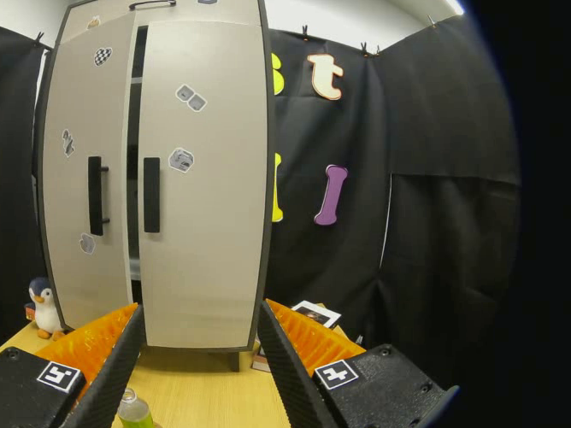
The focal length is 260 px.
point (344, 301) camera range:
1.34 meters
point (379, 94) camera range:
1.21 meters
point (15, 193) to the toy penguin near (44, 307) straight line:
0.65 meters
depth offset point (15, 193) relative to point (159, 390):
0.20 meters
